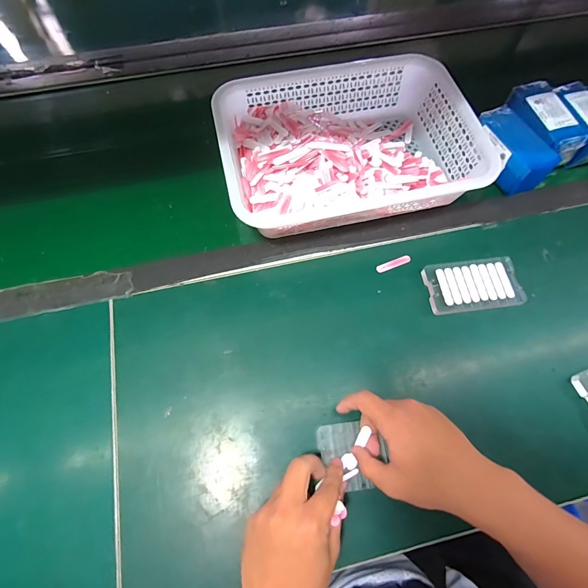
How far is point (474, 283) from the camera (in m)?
0.457
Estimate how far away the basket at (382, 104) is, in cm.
51.7
